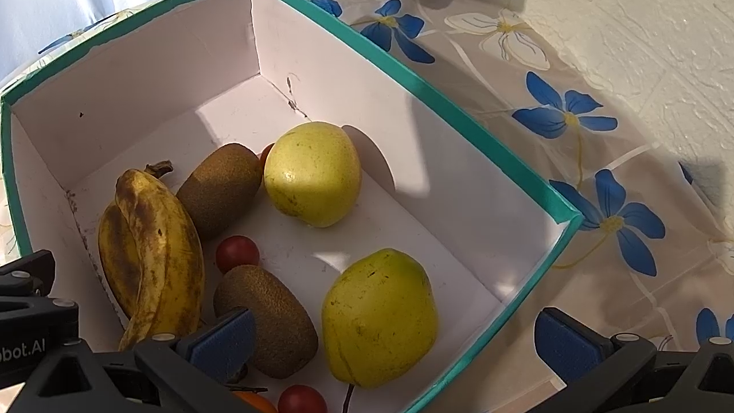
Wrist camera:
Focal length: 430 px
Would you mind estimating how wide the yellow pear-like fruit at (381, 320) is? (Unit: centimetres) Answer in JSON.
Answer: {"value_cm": 5.9}
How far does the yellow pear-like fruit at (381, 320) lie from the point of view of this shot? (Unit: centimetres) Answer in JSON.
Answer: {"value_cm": 19.7}
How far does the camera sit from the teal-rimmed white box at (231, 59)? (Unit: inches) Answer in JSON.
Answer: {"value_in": 12.8}
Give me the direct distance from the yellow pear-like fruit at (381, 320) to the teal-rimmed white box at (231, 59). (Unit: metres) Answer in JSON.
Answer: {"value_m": 0.254}
